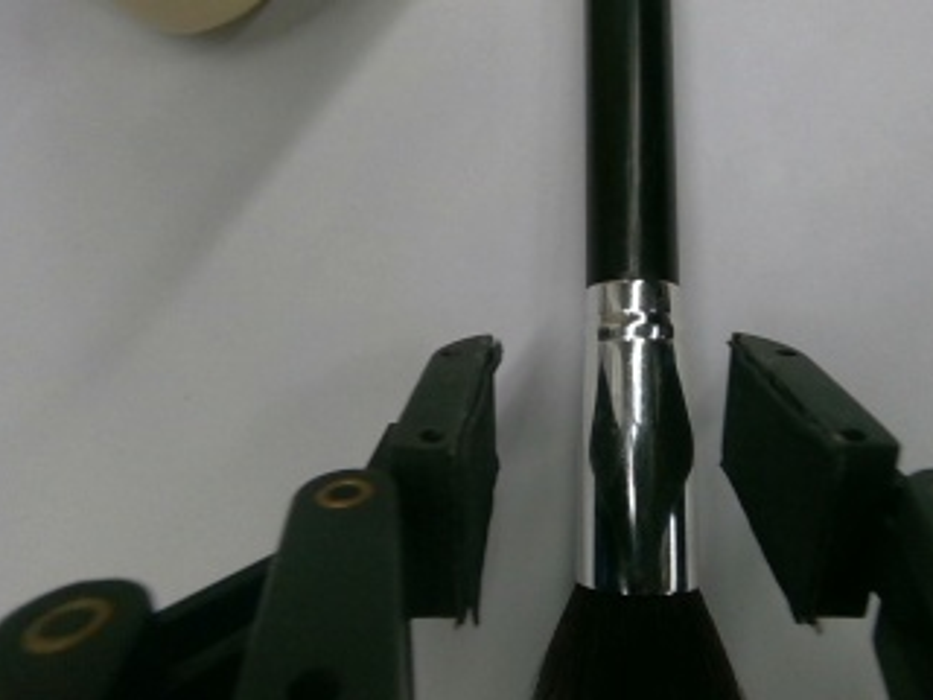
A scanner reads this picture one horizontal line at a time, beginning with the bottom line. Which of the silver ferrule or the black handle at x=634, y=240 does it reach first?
the silver ferrule
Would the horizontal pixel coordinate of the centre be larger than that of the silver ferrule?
no
